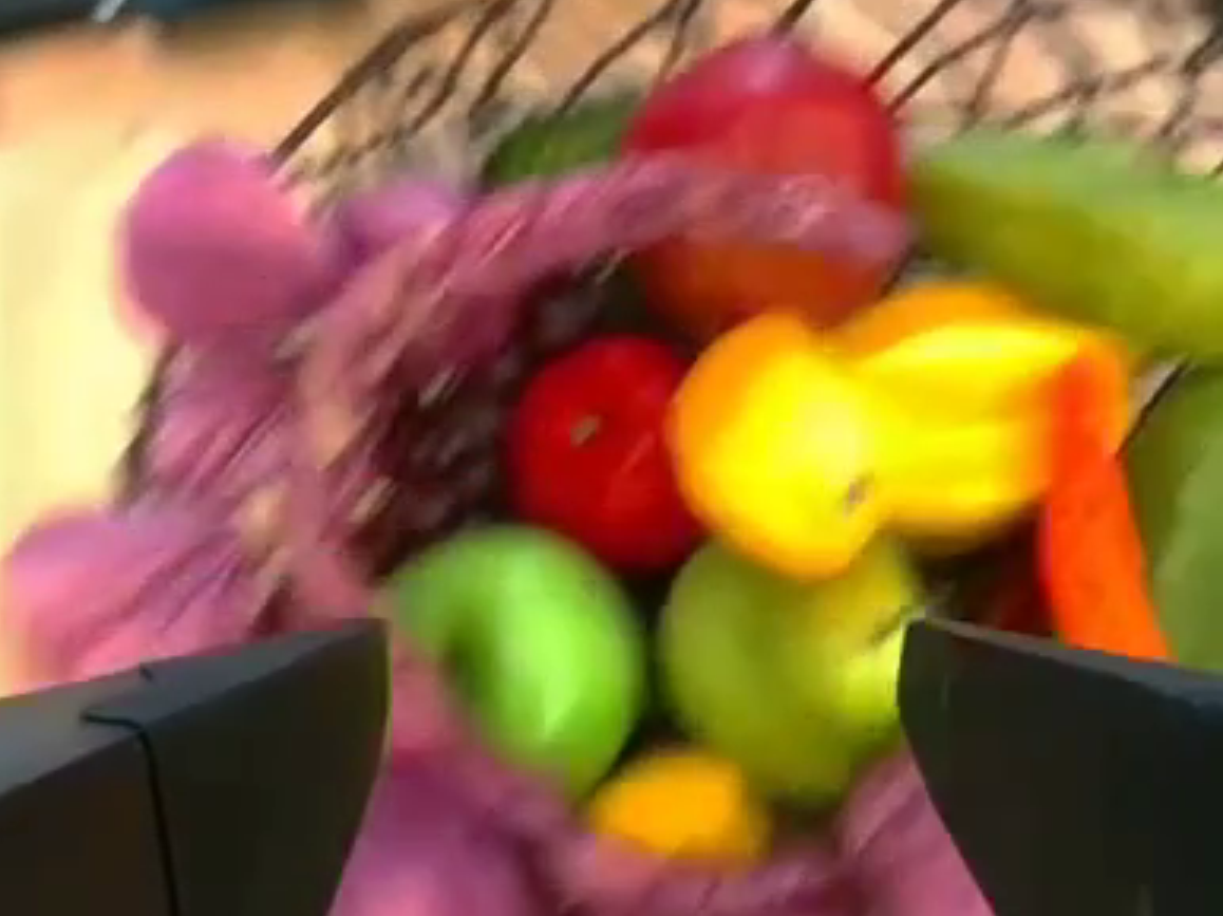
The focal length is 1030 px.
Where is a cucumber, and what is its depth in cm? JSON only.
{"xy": [1135, 239], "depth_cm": 25.5}
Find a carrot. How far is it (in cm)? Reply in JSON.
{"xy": [1085, 511], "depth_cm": 24.7}
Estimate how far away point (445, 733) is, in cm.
20.9
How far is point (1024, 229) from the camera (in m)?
0.27
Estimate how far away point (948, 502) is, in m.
0.26
